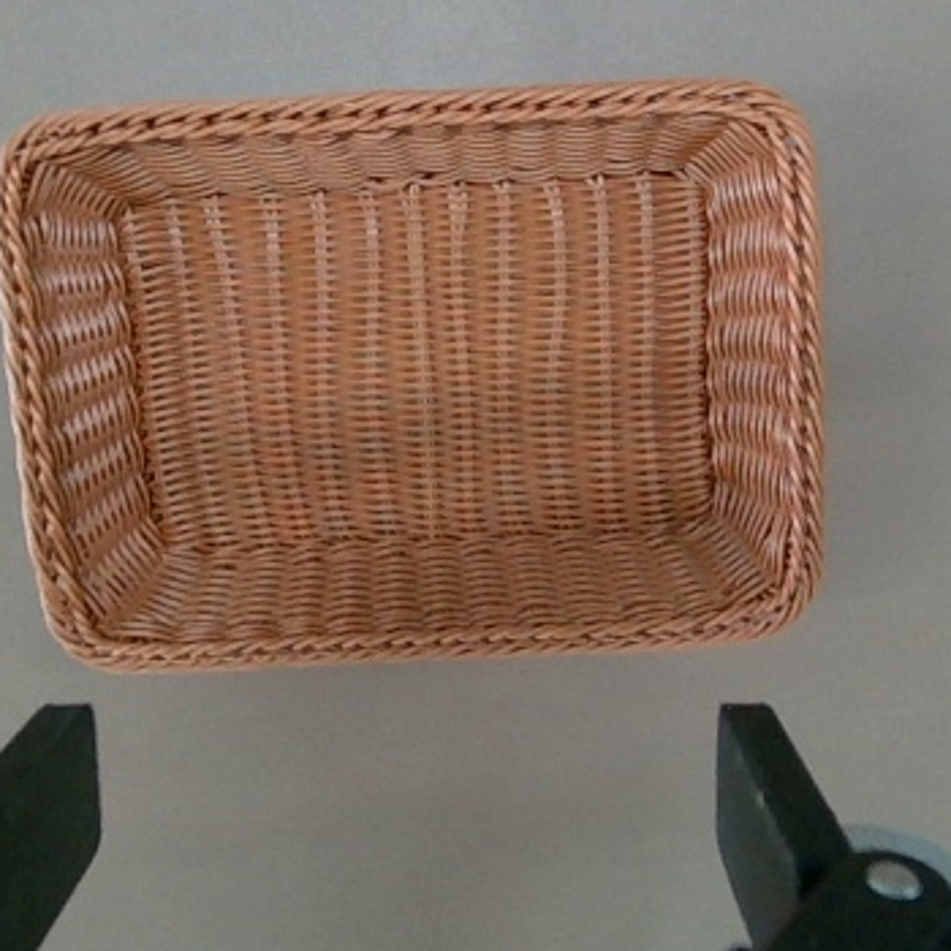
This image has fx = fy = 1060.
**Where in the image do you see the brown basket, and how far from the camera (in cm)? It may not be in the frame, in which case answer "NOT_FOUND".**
x=767, y=349, 46.0 cm

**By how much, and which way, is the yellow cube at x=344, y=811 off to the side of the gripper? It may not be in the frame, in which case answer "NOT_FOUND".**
NOT_FOUND

